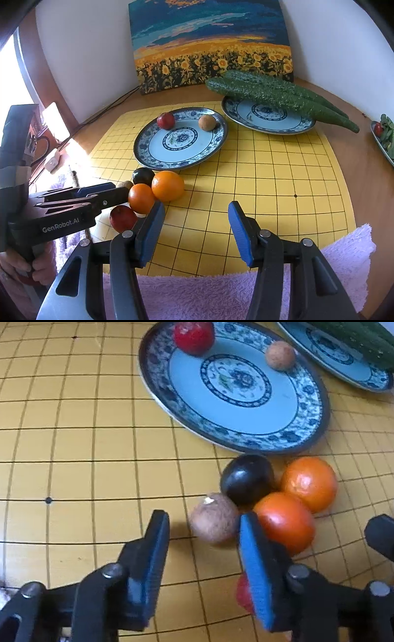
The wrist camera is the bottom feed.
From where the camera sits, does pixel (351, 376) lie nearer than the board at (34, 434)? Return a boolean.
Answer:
false
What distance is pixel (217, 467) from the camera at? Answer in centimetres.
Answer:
about 15.8cm
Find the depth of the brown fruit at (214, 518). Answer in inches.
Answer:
about 4.8in
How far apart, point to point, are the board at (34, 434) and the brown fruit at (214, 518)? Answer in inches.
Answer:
about 4.3in
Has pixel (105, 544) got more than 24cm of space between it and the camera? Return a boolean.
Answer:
false
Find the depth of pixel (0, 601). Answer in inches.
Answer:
about 3.5in
